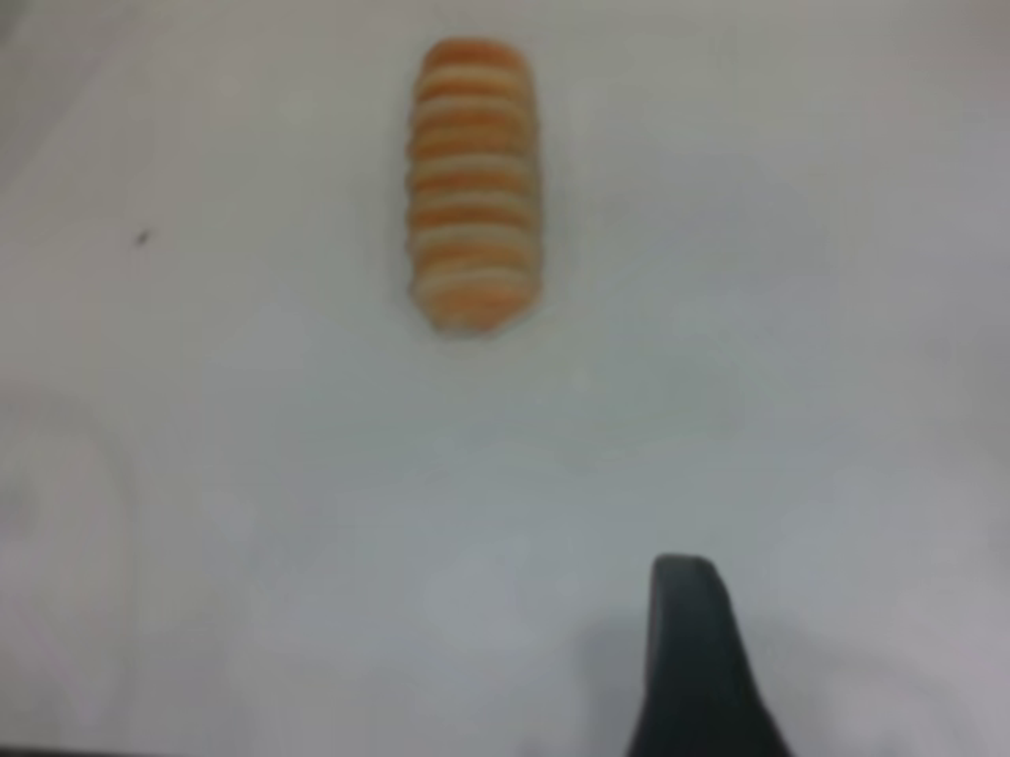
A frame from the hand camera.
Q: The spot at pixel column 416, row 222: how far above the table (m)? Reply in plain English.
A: Its height is 0.032 m.
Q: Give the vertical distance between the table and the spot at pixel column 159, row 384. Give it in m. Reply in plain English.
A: Its height is 0.000 m.
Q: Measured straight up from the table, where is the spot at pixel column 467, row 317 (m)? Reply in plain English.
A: It's 0.027 m up.
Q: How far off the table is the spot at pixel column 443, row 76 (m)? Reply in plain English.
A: It's 0.039 m up.
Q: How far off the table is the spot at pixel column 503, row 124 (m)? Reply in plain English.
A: Its height is 0.038 m.
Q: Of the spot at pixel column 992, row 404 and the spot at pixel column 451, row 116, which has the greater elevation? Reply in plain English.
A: The spot at pixel column 451, row 116 is higher.
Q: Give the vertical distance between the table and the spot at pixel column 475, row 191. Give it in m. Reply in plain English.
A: Its height is 0.041 m.
